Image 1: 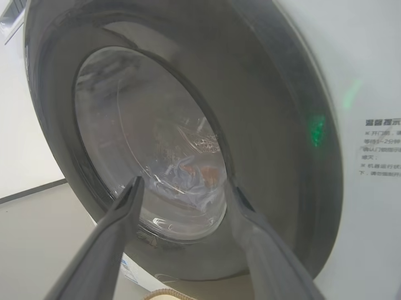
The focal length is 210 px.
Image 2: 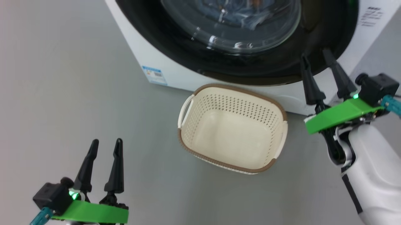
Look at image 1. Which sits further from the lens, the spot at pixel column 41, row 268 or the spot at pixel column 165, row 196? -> spot at pixel column 41, row 268
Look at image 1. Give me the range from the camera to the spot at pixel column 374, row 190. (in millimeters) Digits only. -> 172
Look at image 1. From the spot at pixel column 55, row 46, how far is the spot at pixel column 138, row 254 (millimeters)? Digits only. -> 367
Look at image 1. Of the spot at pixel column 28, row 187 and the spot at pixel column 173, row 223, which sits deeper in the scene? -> spot at pixel column 28, row 187
